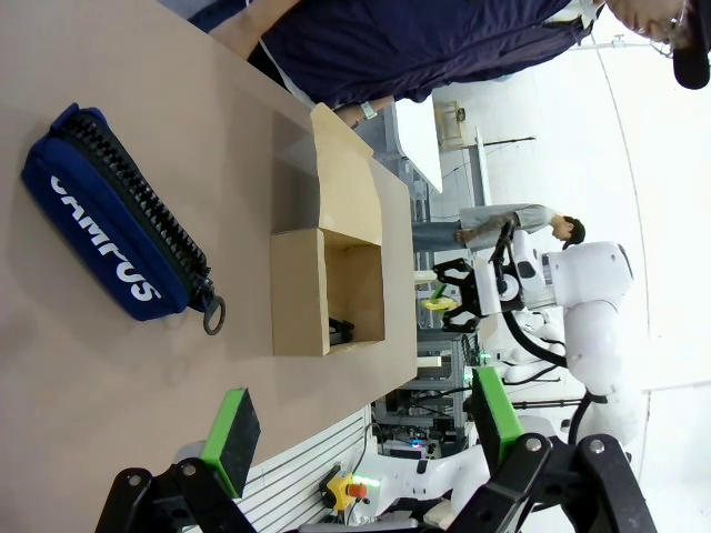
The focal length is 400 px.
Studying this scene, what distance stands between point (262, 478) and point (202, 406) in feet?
1.192

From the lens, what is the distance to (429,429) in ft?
9.165

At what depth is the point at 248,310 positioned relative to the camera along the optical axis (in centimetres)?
53.4

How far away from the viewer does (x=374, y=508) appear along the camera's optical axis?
0.993 metres

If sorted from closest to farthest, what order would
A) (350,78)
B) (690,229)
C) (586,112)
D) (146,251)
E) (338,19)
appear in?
1. (146,251)
2. (338,19)
3. (350,78)
4. (690,229)
5. (586,112)

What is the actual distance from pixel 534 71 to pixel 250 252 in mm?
4530

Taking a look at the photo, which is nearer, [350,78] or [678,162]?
[350,78]

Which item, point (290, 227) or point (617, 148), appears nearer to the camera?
point (290, 227)

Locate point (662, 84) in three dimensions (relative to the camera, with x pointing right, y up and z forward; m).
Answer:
(3.391, 2.075, 3.162)

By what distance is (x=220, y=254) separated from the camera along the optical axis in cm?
49.1

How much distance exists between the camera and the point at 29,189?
0.852 feet

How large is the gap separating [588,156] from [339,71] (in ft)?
12.912

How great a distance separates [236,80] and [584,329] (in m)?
0.640

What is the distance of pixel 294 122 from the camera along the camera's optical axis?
2.185 ft

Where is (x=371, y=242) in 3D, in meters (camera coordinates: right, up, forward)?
(0.028, 0.054, 0.726)

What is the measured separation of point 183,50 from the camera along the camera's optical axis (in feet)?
1.398

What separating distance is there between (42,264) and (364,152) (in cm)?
61.1

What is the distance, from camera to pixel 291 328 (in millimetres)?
567

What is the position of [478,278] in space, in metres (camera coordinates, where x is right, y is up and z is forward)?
(0.174, -0.008, 0.557)

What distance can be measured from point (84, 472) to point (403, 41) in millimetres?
750

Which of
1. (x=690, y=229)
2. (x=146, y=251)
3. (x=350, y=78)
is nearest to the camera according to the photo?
(x=146, y=251)

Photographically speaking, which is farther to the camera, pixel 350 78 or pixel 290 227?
pixel 350 78

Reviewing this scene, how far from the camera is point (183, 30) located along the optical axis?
423 millimetres
